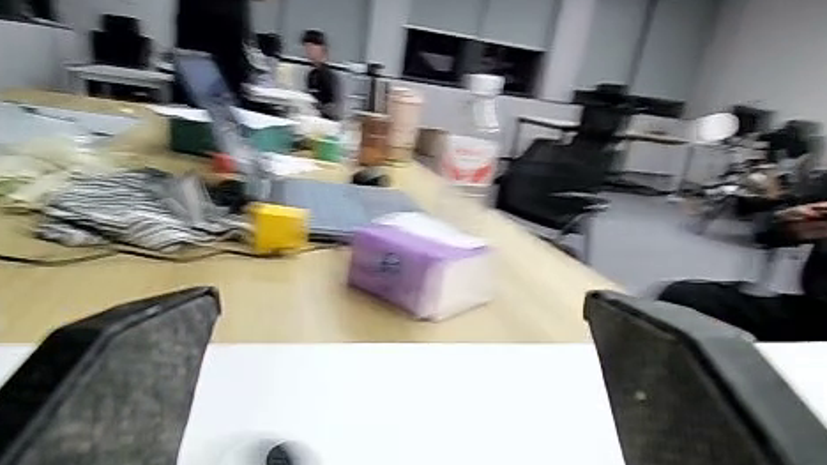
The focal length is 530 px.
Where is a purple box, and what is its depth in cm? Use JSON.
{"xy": [412, 260], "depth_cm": 48.3}
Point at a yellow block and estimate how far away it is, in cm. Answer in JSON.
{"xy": [278, 225], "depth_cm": 57.2}
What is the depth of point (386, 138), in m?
1.139
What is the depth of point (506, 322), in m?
0.501
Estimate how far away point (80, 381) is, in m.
0.061
